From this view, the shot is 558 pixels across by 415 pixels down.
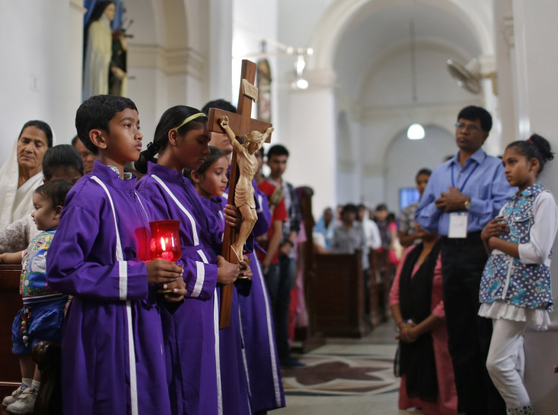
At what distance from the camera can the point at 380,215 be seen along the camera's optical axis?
14.4 m

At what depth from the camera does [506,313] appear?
11.4 feet

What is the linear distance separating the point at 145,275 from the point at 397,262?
11318 mm

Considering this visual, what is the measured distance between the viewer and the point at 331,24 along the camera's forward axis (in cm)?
1538

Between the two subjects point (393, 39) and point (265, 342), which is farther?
point (393, 39)

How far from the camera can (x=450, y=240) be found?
4098mm

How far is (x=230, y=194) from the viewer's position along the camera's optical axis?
271 cm

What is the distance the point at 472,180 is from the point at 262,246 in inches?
90.5

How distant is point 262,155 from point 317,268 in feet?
10.9

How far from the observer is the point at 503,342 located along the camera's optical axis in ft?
11.5

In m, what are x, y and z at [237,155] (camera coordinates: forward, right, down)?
(2.70, -0.18, -0.22)

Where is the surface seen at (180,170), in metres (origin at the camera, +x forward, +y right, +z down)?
(2.76, -0.43, -0.16)

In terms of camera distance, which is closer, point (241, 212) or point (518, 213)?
point (241, 212)

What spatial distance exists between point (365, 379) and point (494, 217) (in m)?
2.29

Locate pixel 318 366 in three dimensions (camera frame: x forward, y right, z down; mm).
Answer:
(6266, 386, 1572)

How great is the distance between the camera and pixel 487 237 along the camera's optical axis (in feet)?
12.1

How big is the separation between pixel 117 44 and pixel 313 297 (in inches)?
149

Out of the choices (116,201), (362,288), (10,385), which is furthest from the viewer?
(362,288)

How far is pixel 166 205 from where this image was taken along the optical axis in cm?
262

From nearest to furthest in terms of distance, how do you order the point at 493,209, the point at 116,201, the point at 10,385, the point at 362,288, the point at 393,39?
the point at 116,201, the point at 10,385, the point at 493,209, the point at 362,288, the point at 393,39

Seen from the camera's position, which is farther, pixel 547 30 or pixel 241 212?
pixel 547 30

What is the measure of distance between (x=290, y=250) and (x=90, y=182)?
3983mm

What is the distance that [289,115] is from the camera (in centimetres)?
1574
